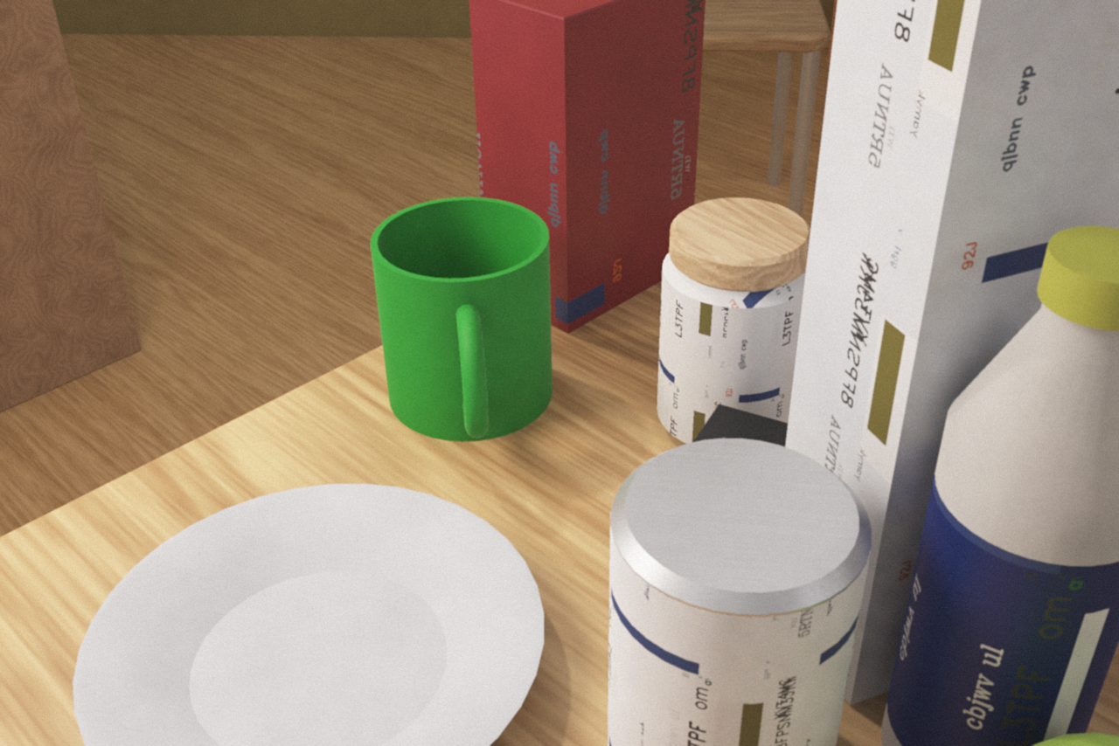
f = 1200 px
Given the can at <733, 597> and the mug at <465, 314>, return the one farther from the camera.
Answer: The mug.
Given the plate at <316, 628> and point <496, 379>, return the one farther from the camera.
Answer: Point <496, 379>.
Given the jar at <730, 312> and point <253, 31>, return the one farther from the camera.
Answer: Point <253, 31>.
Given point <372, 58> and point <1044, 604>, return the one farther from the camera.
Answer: Point <372, 58>.
